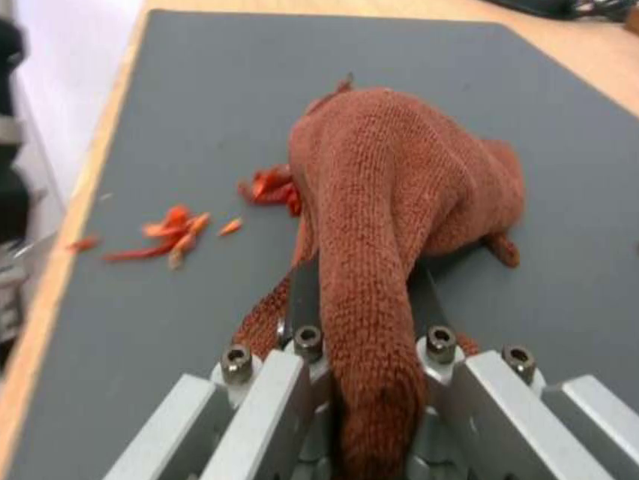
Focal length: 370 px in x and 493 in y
[request] Work out whether point (529, 249) or the rust-red towel at (397, 188) is the more distant one.
[reply] point (529, 249)
[request] By what amount is point (301, 10) deeper than point (325, 408), in mm?
[reply] approximately 309 mm
[request] Depth of point (429, 168) from the viewer, in mm?
[reply] approximately 125 mm
[request] How far from the camera would you say point (259, 252) is, in mm?
[reply] approximately 162 mm
[request] Not the pixel distance, the real one: how far is the rust-red towel at (397, 188) from point (325, 408), in mm?
[reply] approximately 58 mm
[request] Point (442, 209) vs point (476, 125), which is nearer the lens?
[reply] point (442, 209)
